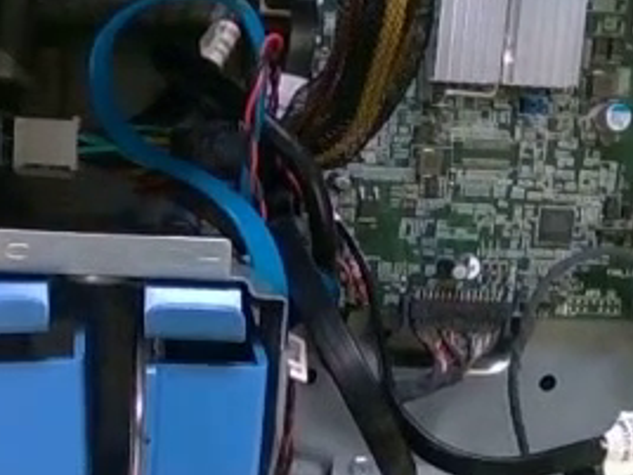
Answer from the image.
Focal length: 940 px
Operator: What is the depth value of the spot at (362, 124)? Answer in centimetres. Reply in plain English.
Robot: Close to 22.5 cm.
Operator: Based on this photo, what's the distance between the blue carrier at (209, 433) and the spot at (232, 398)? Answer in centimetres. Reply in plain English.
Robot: Somewhere around 0.7 cm.
